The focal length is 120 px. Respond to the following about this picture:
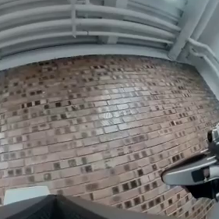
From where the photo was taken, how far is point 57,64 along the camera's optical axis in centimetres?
118.3

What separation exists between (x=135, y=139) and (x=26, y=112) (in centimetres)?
88.4

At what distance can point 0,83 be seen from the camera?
2.748 ft

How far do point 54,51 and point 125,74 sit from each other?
2.864ft

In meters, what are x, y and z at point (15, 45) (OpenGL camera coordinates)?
(-1.195, 1.031, -1.295)

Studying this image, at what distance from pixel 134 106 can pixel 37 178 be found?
99.1cm

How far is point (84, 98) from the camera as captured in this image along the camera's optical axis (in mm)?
1015

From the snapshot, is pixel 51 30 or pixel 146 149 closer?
pixel 146 149

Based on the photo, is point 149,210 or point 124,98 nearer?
point 149,210

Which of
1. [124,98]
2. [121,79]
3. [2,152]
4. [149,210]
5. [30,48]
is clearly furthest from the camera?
[30,48]

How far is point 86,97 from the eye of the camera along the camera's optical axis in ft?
3.370

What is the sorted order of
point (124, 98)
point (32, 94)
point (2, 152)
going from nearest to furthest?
point (2, 152) < point (32, 94) < point (124, 98)

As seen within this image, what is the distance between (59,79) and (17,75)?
45.5 centimetres

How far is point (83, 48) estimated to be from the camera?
4.909 ft

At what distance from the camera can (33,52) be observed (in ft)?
4.053

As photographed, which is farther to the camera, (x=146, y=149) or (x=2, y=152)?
(x=146, y=149)

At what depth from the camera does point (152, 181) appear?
82.0cm

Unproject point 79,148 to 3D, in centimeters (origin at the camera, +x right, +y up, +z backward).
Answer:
(-18.7, -26.1, -75.6)

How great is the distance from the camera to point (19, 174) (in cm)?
50.3

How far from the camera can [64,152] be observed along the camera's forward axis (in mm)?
700

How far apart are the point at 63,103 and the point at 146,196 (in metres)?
0.938

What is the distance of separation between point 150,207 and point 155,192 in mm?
110

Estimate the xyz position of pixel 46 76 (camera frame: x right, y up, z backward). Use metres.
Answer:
(-0.572, 0.346, -1.038)
